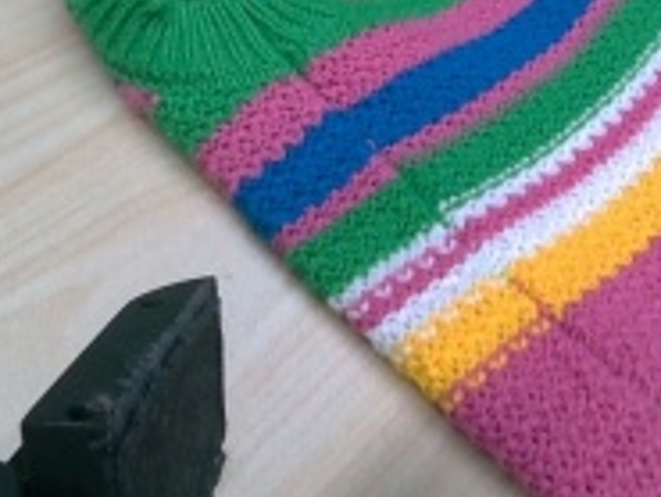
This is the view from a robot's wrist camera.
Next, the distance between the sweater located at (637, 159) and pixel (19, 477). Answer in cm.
Somewhere around 15.7 cm.
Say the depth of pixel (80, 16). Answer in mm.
About 187 mm from the camera.
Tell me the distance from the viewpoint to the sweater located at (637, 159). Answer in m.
I'd estimate 0.182 m.
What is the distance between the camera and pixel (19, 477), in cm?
I'd say 7.0 cm.
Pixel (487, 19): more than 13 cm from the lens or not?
Yep.
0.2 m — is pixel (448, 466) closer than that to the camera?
Yep.
